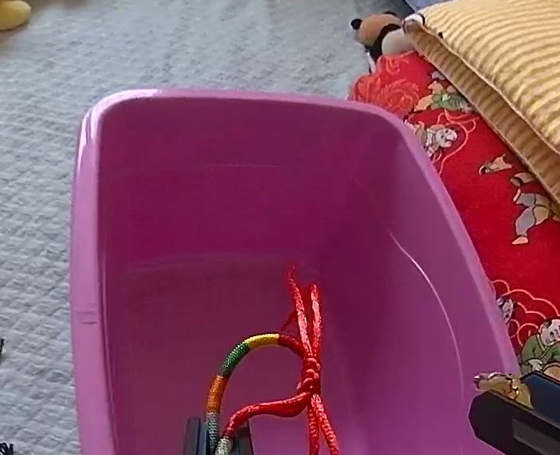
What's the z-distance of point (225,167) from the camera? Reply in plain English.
From the viewpoint of this photo, point (225,167) is 392 millimetres away.
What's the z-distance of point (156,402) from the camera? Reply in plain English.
From the viewpoint of this photo, point (156,402) is 382 millimetres away.
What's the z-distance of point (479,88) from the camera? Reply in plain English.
From the viewpoint of this photo, point (479,88) is 414 millimetres away.
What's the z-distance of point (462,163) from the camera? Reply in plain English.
From the viewpoint of this photo, point (462,163) is 405 millimetres away.
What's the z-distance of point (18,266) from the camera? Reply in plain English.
From the viewpoint of this photo, point (18,266) is 416 millimetres away.
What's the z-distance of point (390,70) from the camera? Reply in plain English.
From the viewpoint of this photo, point (390,70) is 511 millimetres away.
